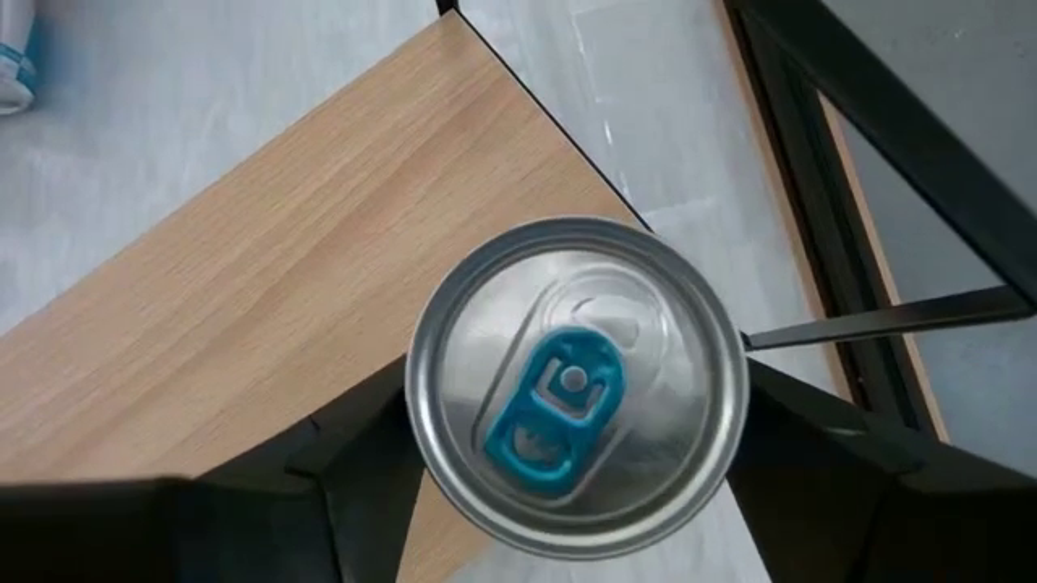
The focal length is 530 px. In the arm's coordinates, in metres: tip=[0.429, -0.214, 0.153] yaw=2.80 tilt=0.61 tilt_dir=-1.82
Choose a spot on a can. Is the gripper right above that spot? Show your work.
Can: at (577, 378)
Going straight down, the gripper lands at: (565, 379)
Gap right in the image ≈ 0.001 m
Gap up in the image ≈ -0.002 m
Image right, in the arm's axes = (cos(yaw), sin(yaw)) = (cos(2.80), sin(2.80)) = (-0.942, 0.335)
Image up, in the arm's axes = (-sin(yaw), cos(yaw)) = (-0.335, -0.942)
Move = gap right * image right + gap up * image up = 0.001 * (-0.942, 0.335) + (-0.002) * (-0.335, -0.942) = (0.000, 0.002) m
Target = tip + move = (0.429, -0.214) + (0.000, 0.002) = (0.429, -0.212) m
Distance to move = sqrt(0.000^2 + 0.002^2) = 0.002 m
Lined up (within 0.02 m)? 0.002 < 0.02, so yes
